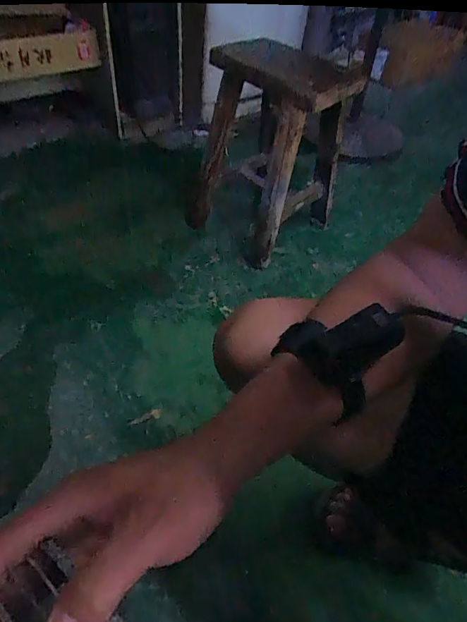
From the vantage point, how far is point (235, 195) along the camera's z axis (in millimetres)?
1180

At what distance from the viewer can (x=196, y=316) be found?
1024 mm

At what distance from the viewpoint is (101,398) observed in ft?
2.73

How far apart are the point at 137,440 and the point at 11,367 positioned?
314mm

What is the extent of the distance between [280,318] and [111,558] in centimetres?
25.5

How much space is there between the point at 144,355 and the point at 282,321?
0.57 m

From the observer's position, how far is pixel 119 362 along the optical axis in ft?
2.92

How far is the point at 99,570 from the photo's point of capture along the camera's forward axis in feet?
0.62

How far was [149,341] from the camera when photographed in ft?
3.06

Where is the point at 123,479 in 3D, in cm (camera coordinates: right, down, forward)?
(-5.7, 8.7, 22.4)

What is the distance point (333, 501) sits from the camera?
0.67 metres

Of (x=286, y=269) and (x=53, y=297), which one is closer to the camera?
(x=286, y=269)

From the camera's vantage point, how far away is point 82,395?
82.5 centimetres

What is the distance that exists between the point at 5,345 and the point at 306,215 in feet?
2.85

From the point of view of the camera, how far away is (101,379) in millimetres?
857

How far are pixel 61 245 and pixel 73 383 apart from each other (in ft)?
1.77

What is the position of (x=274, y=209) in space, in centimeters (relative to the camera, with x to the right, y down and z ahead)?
(9.6, -23.7, 100.7)

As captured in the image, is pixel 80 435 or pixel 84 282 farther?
pixel 84 282

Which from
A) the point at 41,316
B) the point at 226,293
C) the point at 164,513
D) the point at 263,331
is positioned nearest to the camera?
the point at 164,513

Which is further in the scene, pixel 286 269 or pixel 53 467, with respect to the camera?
pixel 286 269

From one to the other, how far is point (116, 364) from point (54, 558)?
2.266 feet

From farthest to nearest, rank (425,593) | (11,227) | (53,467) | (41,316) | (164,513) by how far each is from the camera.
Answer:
(41,316) → (11,227) → (53,467) → (425,593) → (164,513)

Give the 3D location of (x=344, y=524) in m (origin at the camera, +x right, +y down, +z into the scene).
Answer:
(0.173, 0.331, 0.669)
